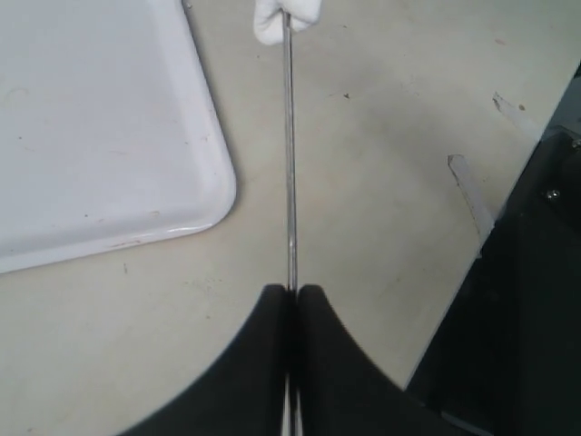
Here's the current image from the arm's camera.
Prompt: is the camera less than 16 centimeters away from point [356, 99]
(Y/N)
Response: N

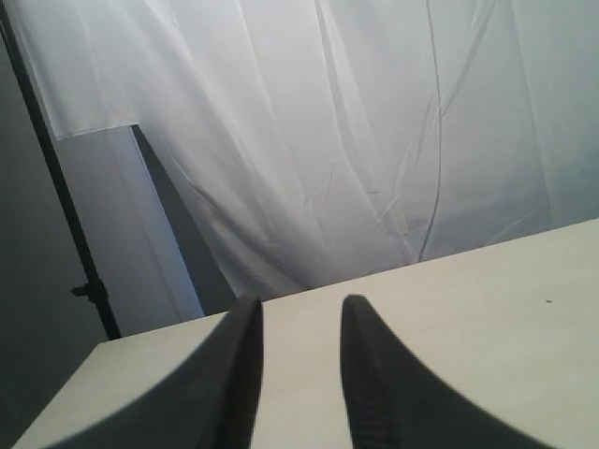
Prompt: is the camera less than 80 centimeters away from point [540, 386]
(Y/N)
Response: Y

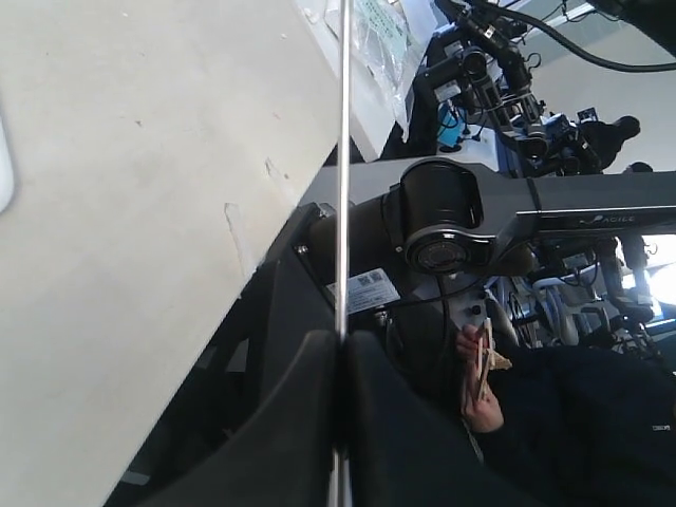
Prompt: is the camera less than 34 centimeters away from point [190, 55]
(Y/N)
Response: N

